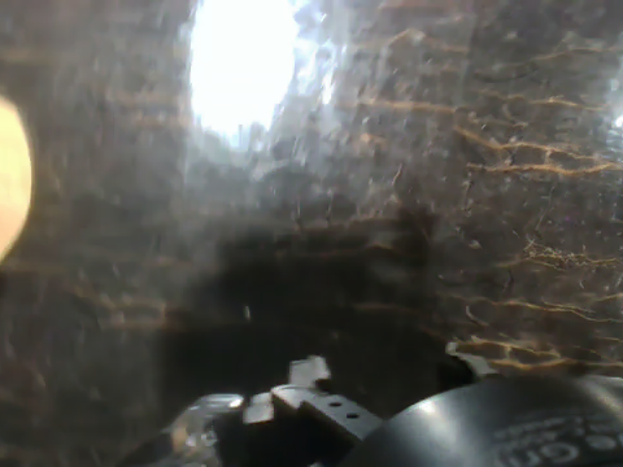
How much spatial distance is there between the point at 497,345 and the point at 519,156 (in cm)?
14.0

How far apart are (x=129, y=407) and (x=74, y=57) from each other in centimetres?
25.0

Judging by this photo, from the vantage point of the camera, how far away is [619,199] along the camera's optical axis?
0.434 meters

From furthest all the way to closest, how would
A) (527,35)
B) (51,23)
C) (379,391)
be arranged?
(379,391) > (527,35) > (51,23)

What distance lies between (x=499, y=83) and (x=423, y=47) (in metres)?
0.058

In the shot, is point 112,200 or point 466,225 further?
point 466,225

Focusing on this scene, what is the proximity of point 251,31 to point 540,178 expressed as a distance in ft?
0.743

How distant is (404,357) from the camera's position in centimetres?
44.0

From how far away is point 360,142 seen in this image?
1.349 ft

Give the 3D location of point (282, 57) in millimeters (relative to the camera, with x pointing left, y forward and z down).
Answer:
(20, 398, -119)

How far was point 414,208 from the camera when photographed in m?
0.422

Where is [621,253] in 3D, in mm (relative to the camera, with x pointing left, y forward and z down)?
(-224, 440, 15)

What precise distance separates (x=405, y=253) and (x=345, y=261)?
43 mm

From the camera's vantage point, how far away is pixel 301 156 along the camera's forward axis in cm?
40.9

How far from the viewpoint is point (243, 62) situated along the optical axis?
1.300ft

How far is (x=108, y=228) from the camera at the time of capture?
40.4cm

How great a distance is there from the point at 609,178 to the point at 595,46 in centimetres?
9.2

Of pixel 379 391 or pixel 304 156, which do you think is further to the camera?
pixel 379 391

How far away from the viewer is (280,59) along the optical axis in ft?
1.306

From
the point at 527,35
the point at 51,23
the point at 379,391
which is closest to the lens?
the point at 51,23

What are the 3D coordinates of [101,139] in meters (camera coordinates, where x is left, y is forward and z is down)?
(0.142, 0.394, -0.064)

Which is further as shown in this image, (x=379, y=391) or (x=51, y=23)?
(x=379, y=391)

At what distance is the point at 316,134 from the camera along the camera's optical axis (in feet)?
1.338
